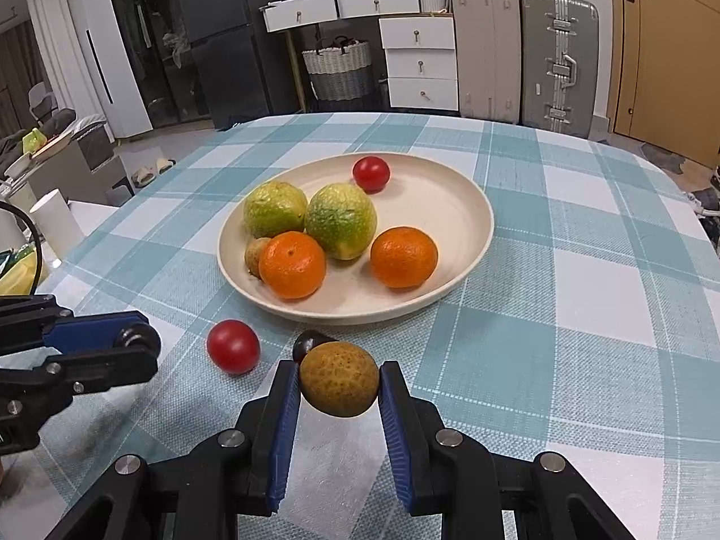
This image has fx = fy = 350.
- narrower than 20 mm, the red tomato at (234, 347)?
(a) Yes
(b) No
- b
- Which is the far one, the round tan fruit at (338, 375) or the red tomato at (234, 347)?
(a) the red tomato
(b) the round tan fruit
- a
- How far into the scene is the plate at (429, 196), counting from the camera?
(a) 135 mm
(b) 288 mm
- b
